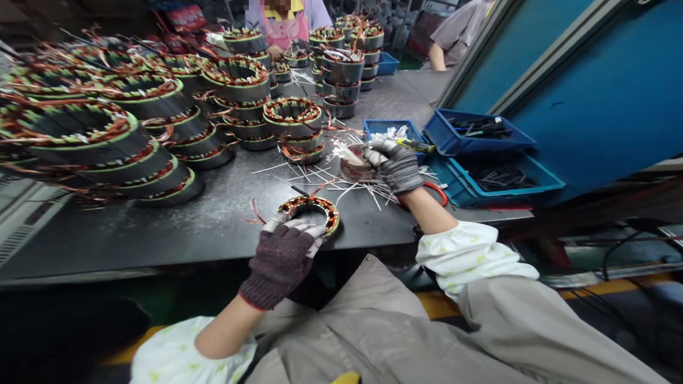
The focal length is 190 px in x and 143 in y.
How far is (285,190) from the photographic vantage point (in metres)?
0.444

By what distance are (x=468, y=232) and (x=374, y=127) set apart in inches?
17.97

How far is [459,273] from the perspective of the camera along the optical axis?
29.0 cm

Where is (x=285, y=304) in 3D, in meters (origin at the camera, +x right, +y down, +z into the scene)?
(-0.126, 0.332, 0.441)

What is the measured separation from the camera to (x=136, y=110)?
296mm

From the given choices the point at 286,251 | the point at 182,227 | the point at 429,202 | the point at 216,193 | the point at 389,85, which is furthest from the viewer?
the point at 389,85

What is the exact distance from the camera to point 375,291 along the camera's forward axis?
1.565 feet

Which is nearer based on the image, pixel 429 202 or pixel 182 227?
pixel 429 202

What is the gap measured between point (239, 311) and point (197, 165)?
416 mm

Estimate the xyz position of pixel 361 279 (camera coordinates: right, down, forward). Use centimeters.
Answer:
(5.2, 29.6, 50.8)

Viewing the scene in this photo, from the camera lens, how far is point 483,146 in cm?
39.2

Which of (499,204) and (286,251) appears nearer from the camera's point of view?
(286,251)

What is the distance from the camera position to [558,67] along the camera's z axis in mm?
370

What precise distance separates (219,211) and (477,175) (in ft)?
1.986

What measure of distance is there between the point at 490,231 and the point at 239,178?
1.703ft

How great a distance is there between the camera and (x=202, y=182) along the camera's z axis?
440 mm

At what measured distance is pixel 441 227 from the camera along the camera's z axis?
319mm

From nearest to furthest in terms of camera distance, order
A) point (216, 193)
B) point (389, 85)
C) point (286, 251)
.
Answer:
point (286, 251) < point (216, 193) < point (389, 85)

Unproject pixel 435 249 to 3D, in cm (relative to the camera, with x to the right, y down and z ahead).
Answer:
(14.8, 12.0, 30.9)

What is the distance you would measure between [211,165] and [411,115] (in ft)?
2.217

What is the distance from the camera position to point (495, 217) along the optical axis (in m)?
0.443

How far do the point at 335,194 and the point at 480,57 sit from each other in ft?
2.183

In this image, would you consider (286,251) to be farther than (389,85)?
No
